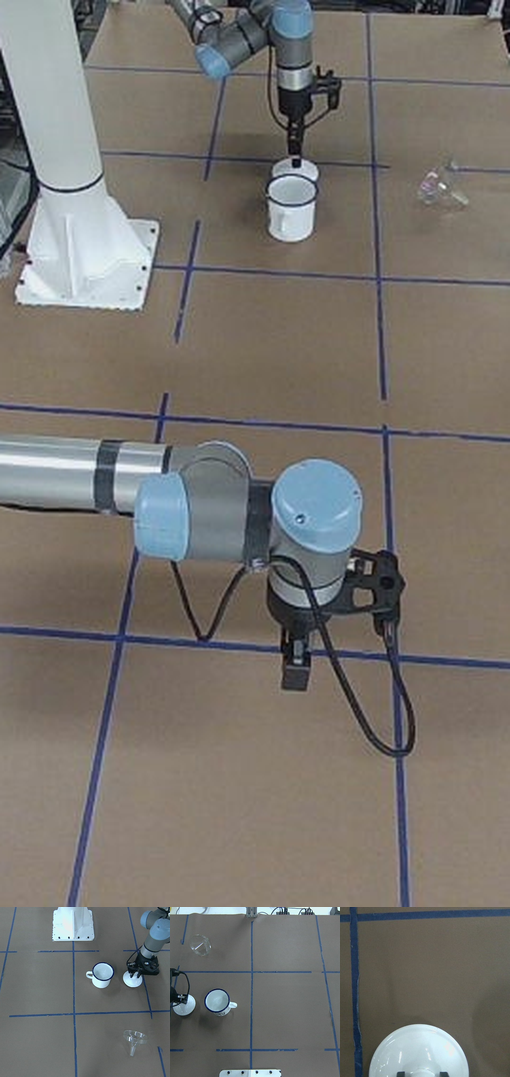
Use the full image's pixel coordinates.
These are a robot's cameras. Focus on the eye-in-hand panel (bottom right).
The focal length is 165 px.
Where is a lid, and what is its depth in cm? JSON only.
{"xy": [418, 1052], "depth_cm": 18.4}
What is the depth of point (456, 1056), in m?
0.188
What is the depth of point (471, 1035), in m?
0.199
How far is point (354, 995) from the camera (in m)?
0.198
